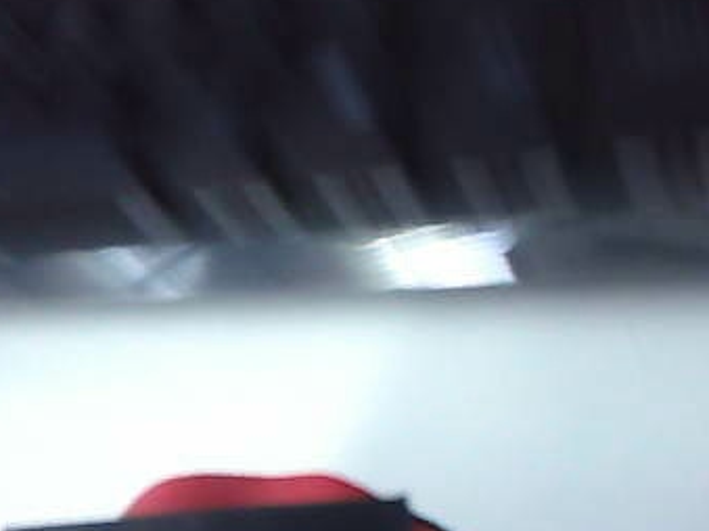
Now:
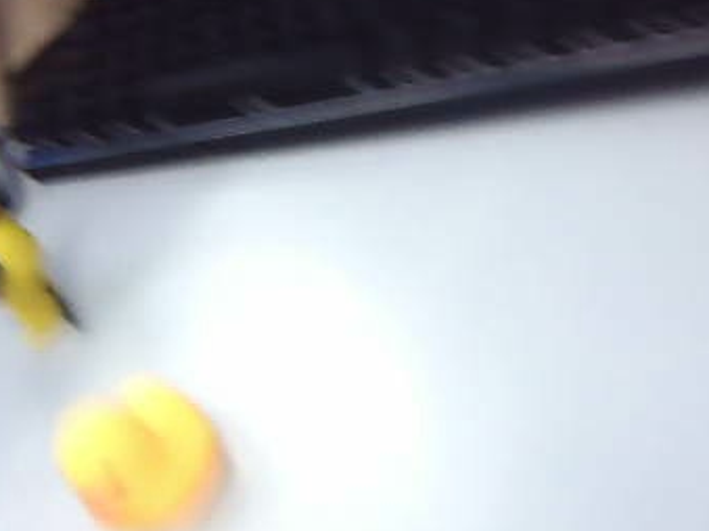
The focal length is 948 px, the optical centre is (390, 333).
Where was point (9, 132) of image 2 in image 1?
out of view
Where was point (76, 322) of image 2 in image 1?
out of view
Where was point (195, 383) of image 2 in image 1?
out of view
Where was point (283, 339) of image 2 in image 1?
out of view
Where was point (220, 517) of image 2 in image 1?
out of view
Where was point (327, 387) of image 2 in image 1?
out of view
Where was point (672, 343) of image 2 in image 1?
out of view
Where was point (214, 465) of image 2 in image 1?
out of view
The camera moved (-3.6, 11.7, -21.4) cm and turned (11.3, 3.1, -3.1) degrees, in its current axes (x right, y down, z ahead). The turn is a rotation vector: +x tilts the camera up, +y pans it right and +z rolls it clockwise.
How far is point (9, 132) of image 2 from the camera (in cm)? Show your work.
In image 1: out of view, so can't triangulate
Depth by eye ≈ 47.5 cm
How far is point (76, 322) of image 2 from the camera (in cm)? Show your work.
In image 1: out of view, so can't triangulate
Depth by eye ≈ 38.3 cm
